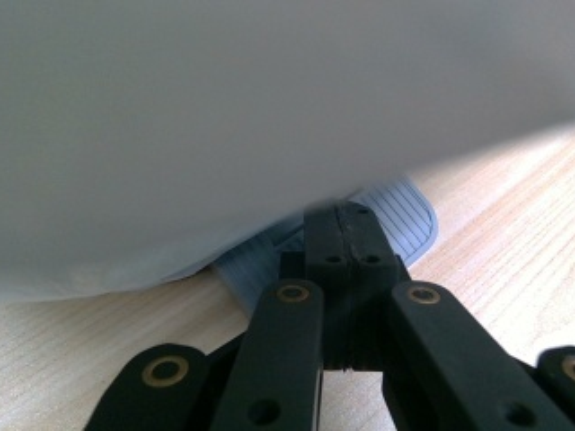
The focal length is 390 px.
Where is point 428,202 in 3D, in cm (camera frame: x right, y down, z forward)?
(5.1, -0.5, 13.8)

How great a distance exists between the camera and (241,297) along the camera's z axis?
4.16 inches

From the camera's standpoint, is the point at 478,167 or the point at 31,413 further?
the point at 478,167

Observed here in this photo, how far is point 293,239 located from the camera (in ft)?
0.371

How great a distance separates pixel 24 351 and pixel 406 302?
0.330ft

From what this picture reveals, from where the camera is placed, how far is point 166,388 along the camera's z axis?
54 millimetres

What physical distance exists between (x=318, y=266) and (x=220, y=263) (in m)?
0.042

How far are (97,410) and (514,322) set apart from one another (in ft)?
0.392

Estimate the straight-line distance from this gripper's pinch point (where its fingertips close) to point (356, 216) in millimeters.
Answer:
12

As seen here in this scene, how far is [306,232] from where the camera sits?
93mm

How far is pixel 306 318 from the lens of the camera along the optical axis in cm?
6.5

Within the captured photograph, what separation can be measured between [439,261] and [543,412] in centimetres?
8.8

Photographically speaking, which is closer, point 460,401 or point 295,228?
point 460,401

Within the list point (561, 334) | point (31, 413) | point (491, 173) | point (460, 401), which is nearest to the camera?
point (460, 401)

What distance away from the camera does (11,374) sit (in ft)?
0.336

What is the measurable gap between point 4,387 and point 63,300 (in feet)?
0.079

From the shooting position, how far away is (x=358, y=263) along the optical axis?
0.079 m

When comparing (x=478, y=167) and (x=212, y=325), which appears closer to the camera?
(x=212, y=325)

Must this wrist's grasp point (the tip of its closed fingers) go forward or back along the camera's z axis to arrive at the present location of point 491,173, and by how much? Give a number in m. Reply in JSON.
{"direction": "forward", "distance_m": 0.043}

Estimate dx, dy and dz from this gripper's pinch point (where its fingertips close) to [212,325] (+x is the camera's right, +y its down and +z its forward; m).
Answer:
(-0.036, 0.024, 0.001)

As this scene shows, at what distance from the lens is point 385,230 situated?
4.76 inches

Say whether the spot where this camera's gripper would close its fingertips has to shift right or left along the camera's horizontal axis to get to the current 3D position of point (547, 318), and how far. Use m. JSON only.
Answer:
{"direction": "right", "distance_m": 0.070}

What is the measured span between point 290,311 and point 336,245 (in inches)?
0.94

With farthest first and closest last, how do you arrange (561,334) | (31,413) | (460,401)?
(561,334), (31,413), (460,401)

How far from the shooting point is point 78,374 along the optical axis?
10.4 centimetres

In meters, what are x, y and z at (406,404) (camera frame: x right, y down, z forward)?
(0.020, 0.032, 0.065)

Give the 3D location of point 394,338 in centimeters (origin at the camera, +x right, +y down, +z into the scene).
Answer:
(1.9, 2.2, 6.8)
